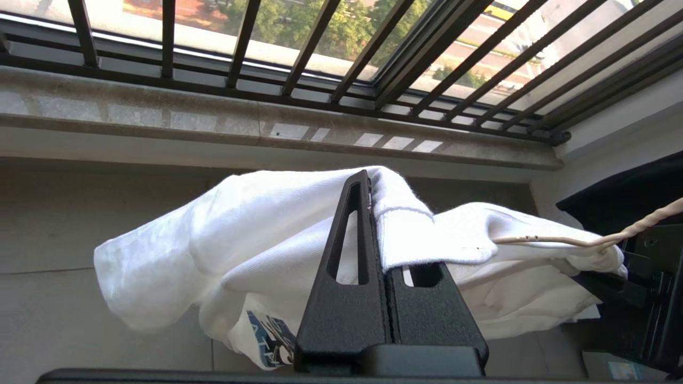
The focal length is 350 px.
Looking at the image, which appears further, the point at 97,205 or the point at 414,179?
the point at 414,179

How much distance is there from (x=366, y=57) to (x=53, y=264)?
0.891 m

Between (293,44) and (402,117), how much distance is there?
0.390 m

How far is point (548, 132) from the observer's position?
1.374 m

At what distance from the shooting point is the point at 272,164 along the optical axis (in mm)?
1015

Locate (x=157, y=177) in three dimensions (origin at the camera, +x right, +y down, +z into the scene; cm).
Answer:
(-53.5, -5.4, 99.9)

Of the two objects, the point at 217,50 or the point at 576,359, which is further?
the point at 576,359

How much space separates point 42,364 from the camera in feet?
2.443

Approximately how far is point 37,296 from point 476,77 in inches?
50.49

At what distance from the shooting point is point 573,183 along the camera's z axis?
1.476 meters

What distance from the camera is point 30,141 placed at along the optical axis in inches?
29.04

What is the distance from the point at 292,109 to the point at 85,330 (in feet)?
2.394

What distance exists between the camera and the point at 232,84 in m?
0.809

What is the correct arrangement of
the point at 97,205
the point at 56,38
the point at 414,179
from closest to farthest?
the point at 56,38 < the point at 97,205 < the point at 414,179

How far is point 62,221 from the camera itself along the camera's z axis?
863mm

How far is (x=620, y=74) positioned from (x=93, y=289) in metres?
1.677

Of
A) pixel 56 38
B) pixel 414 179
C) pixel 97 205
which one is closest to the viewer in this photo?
pixel 56 38

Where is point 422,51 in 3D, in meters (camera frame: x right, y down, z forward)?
(0.197, -0.354, 0.844)

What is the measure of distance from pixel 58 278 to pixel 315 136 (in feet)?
2.327

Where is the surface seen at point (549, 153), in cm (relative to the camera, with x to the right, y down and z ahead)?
(87.0, -18.0, 144.1)

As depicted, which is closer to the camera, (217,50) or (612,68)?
(217,50)

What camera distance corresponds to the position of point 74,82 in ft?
2.344

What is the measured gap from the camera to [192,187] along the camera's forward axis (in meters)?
1.036
